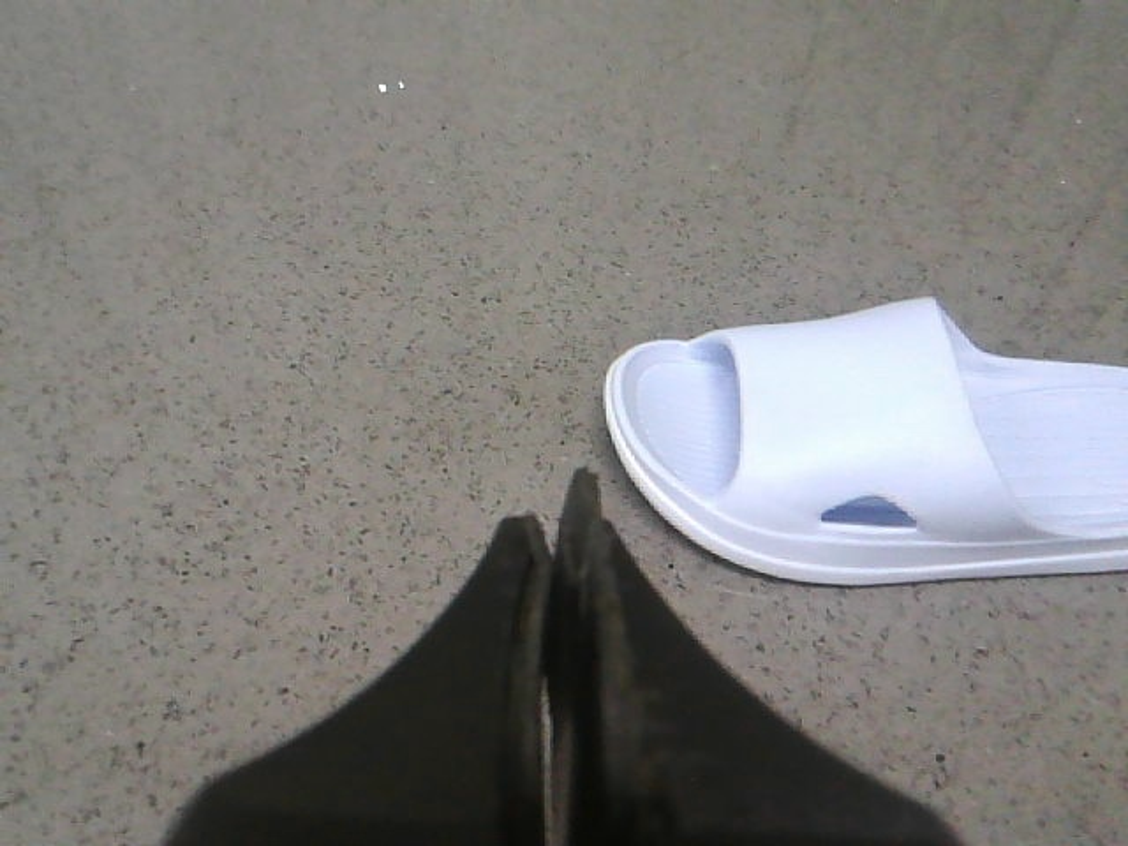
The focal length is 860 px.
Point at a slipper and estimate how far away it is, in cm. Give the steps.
Location: (864, 448)
Edges: (862, 312), (876, 581)
Size in pixels = √((876 - 862)² + (581 - 312)²) = 269 px
Actual size ≈ 9.6 cm
Depth = focal length · actual size / size in pixels = 860 · 9.6 / 269 = 30.7 cm
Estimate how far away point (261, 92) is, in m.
0.521
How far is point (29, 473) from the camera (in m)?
0.329
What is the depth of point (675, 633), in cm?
9.0
